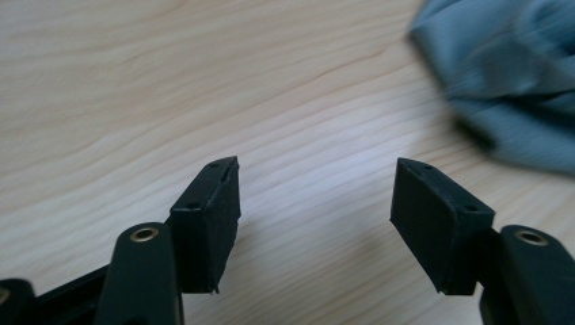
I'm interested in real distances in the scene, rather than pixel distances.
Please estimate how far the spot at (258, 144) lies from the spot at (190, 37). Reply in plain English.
Close to 8.7 centimetres.
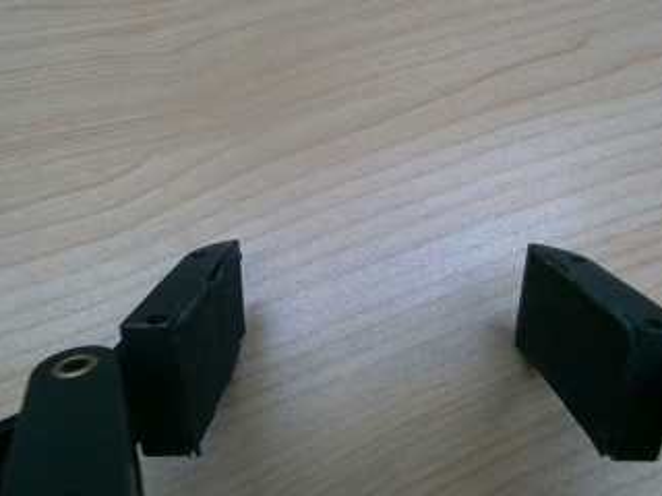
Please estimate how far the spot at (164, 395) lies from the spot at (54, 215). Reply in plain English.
Close to 8.4 centimetres.
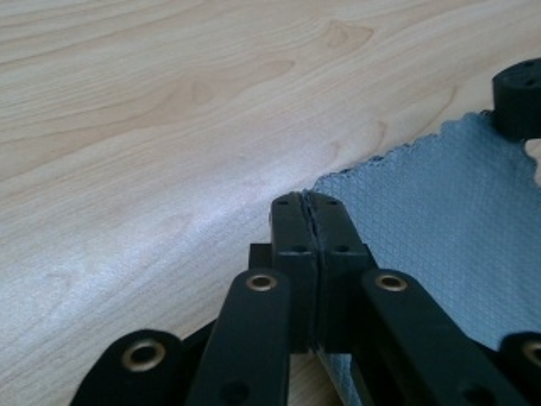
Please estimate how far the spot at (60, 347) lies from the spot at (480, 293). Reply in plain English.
Close to 17.0 centimetres.
